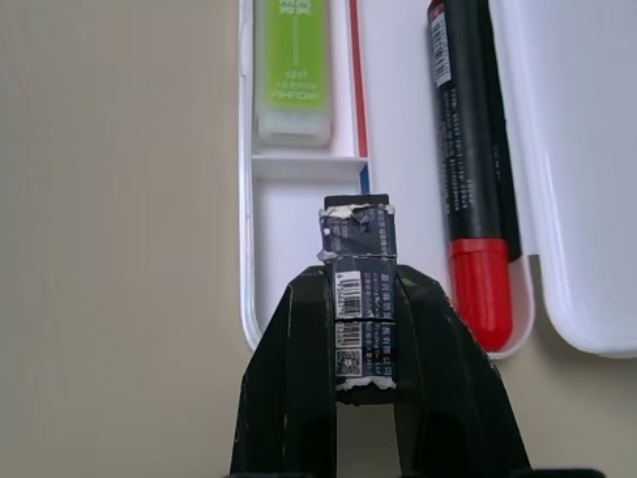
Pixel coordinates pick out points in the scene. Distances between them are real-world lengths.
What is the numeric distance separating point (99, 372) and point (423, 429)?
10.0 cm

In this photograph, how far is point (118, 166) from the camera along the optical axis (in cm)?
15.8

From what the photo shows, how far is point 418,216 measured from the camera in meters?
0.166

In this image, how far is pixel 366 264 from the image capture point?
11.2 centimetres

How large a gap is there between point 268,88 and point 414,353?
10.3 cm

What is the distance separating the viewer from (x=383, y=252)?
11.3 centimetres

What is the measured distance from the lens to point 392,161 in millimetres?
170

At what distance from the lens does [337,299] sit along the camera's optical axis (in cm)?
10.9

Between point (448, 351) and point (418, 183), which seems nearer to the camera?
point (448, 351)

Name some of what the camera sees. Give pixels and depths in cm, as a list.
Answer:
- small dark block [355, 291]: 11.0 cm

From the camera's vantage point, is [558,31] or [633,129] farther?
[558,31]

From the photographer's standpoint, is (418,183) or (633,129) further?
(418,183)

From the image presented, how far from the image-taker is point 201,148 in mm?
164

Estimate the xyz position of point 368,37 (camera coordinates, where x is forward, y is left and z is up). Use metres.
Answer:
(0.181, -0.017, 0.070)

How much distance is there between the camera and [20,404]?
0.137m

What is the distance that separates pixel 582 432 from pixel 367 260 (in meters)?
0.106

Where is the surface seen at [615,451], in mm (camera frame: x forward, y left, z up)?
(162, -95, -68)
